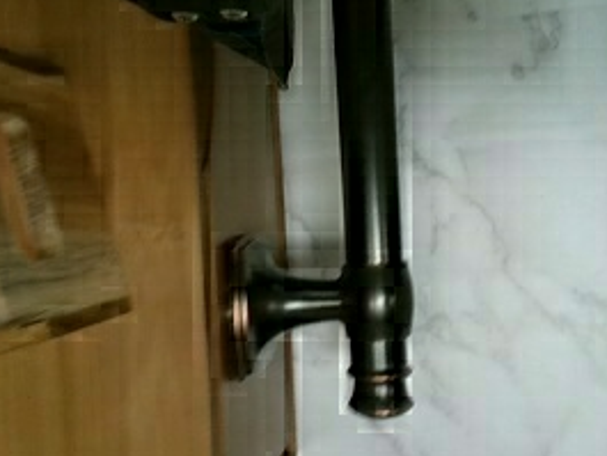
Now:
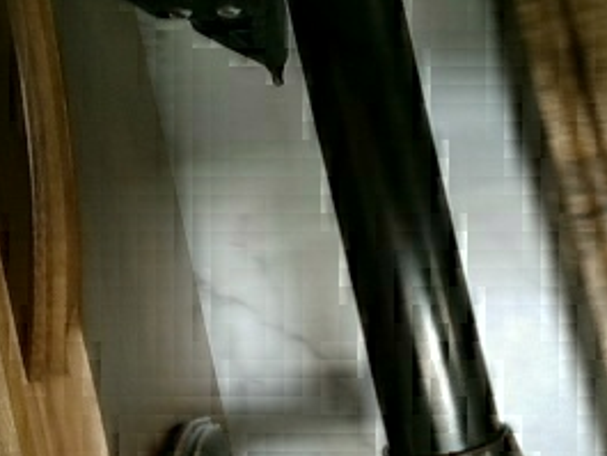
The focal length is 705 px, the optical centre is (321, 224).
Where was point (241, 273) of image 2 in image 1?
[445, 160]
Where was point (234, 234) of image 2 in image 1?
[444, 134]
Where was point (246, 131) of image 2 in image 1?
[461, 67]
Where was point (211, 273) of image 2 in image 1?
[425, 157]
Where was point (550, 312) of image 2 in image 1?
out of view
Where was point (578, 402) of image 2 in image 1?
out of view
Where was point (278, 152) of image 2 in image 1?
[481, 83]
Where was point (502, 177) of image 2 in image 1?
out of view
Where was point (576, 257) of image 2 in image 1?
out of view
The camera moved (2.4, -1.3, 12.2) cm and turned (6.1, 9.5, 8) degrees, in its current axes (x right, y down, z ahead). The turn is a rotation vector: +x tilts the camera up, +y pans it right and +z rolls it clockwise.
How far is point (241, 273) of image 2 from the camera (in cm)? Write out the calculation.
In image 1: (445, 160)
Lens distortion: small
Without the rotation = (445, 160) rotated by (-6.1, -9.5, -8) degrees = (322, 227)
Shift in x = 322 - 241 = 81 px
Pixels from centre = 322 - 321 = 1 px
Depth = (focal length * move right - pixels from centre * move ahead) / shift = (705 * 2.4 - 1 * 12.2) / 81 = (1692 - 12.2) / 81 = 1679.8 / 81 = 20.7 cm
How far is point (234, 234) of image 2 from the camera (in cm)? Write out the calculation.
In image 1: (444, 134)
Lens distortion: small
Without the rotation = (444, 134) rotated by (-6.1, -9.5, -8) degrees = (317, 202)
Shift in x = 317 - 234 = 83 px
Pixels from centre = 317 - 321 = -4 px
Depth = (focal length * move right - pixels from centre * move ahead) / shift = (705 * 2.4 - (-4) * 12.2) / 83 = (1692 - (-48.8)) / 83 = 1740.8 / 83 = 21.0 cm
